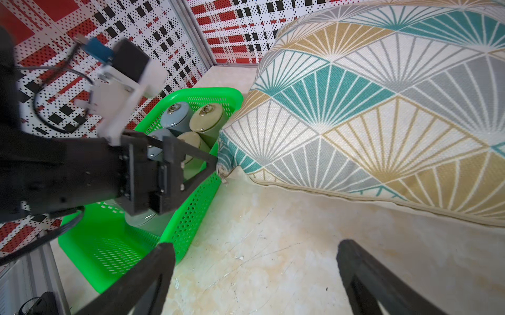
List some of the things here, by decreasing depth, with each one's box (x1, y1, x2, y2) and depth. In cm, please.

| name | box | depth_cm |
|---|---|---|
| grey lidded canister | [160, 102, 193, 136] | 40.8 |
| grey lidded canister | [189, 103, 228, 148] | 35.7 |
| green plastic basket | [59, 88, 243, 293] | 30.7 |
| patterned cushion | [218, 0, 505, 226] | 15.1 |

